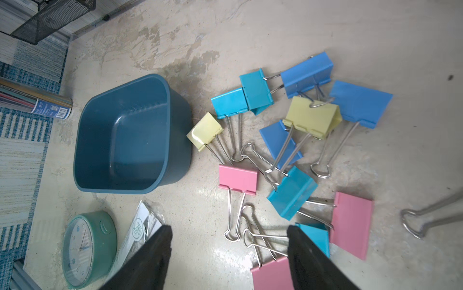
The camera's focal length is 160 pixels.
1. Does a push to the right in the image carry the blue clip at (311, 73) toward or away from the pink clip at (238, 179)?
Away from.
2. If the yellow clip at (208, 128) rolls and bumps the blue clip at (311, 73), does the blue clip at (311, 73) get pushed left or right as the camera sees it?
Right.
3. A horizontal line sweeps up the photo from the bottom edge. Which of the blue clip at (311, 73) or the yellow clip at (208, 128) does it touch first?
The yellow clip.
